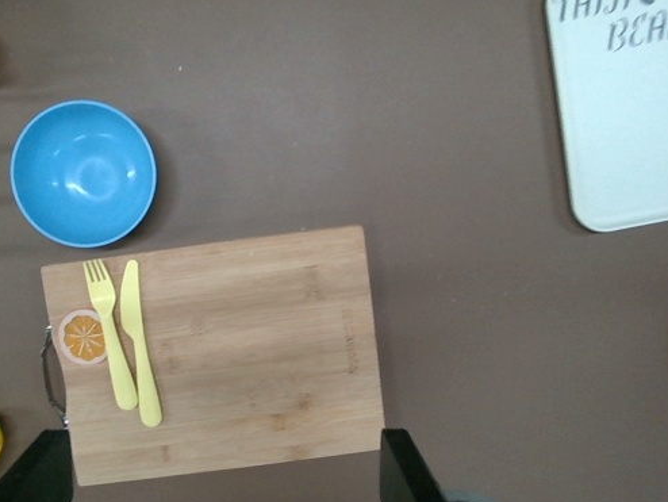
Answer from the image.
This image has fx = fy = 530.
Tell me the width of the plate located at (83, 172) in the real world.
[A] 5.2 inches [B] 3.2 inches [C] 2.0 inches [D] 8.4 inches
[A]
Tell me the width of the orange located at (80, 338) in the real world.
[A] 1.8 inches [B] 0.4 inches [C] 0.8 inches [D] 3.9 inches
[A]
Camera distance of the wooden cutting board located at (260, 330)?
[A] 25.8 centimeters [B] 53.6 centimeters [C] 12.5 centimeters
[B]
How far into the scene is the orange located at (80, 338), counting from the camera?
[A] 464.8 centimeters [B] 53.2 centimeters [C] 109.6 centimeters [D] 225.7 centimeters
[B]
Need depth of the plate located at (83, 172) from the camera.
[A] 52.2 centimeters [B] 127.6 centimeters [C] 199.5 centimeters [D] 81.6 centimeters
[A]
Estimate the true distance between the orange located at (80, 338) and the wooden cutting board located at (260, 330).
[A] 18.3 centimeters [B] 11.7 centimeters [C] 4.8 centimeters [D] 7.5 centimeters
[A]
